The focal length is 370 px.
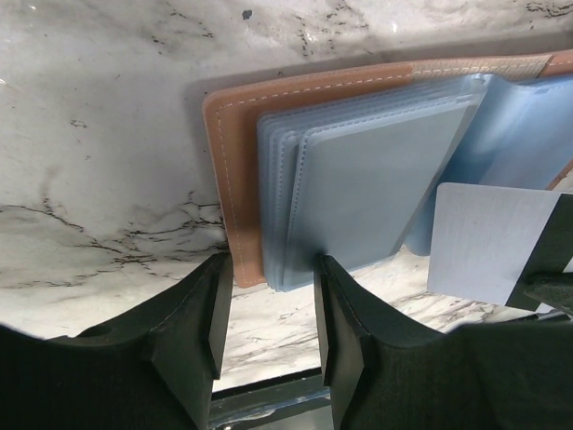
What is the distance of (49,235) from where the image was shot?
115 millimetres

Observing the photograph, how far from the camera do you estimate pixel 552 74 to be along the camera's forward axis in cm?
11.1

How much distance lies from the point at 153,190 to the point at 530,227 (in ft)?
0.442

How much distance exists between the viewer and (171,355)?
78 millimetres

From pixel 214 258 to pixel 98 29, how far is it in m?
0.083

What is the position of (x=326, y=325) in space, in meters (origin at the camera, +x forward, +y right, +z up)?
(0.120, 0.013, -0.036)

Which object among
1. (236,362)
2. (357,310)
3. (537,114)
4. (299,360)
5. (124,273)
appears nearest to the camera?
(357,310)

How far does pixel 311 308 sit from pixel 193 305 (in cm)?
13.7

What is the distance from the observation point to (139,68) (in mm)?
86

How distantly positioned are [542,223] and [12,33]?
0.541ft

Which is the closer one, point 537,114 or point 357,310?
point 357,310

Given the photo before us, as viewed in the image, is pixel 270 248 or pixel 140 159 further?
pixel 270 248

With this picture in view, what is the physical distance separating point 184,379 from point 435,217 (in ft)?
0.363

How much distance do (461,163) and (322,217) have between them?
57mm

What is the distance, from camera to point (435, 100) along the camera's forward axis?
0.099 meters

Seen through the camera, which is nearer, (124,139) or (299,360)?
(124,139)

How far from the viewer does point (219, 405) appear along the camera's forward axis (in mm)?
321

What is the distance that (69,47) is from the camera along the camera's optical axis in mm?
78

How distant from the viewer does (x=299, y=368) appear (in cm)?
30.8

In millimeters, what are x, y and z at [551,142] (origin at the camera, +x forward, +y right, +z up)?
(134, 99, 27)

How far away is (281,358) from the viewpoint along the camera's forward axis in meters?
0.275

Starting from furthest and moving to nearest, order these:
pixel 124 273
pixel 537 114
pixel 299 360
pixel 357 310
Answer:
pixel 299 360, pixel 124 273, pixel 537 114, pixel 357 310

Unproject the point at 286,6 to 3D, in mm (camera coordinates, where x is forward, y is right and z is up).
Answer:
(86, 0, 49)
